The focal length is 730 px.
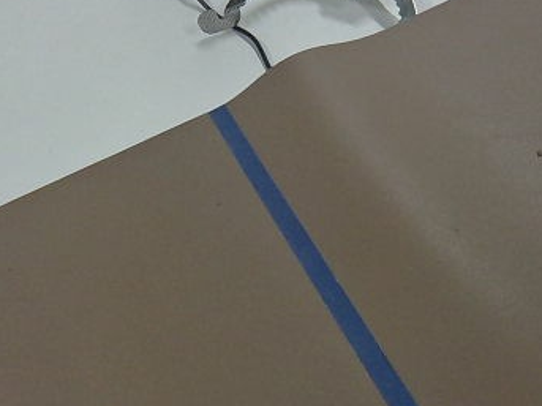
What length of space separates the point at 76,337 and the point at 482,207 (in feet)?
0.64

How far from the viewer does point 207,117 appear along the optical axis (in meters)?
0.40

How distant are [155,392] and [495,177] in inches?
7.21

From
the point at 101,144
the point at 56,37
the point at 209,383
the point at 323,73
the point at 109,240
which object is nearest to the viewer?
the point at 209,383

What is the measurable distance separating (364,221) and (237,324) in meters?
0.08

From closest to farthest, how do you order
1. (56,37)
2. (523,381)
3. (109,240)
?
(523,381) → (109,240) → (56,37)

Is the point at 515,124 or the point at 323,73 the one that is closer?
the point at 515,124

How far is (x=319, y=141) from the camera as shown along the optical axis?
37.3 cm

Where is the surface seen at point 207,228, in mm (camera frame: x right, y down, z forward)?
(-30, 12, 354)

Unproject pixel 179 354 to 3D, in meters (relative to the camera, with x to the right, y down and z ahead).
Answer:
(-0.040, 0.066, 0.318)

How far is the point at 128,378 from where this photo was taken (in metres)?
0.32

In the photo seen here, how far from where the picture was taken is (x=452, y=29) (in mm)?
407

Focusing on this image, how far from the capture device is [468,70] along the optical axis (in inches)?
15.27

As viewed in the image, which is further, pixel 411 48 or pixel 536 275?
pixel 411 48

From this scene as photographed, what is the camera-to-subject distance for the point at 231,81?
56.1cm

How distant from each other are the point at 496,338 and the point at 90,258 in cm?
19.0

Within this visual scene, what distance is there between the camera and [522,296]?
308 mm

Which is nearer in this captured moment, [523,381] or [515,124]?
[523,381]

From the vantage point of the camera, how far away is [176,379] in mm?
312

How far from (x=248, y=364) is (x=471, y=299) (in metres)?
0.10

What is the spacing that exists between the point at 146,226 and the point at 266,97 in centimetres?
9.7

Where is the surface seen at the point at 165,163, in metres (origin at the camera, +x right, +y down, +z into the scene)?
(-0.055, -0.020, 0.383)

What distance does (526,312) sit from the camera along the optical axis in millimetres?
303
